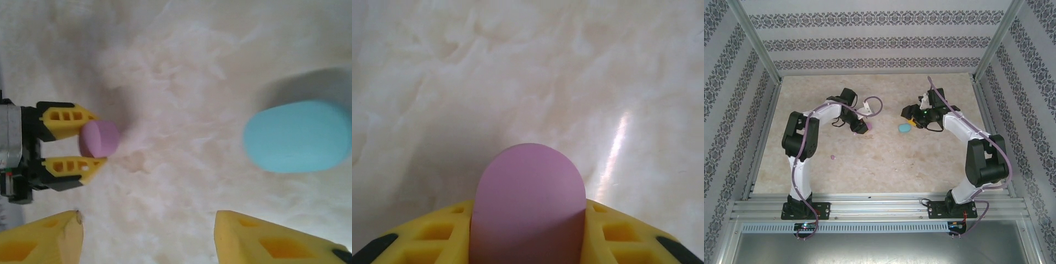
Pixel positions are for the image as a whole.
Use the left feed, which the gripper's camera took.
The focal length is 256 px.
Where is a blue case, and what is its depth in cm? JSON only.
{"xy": [299, 137], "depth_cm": 14.3}
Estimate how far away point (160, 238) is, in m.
0.283
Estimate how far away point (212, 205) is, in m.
0.225
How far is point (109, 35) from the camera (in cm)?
30.0
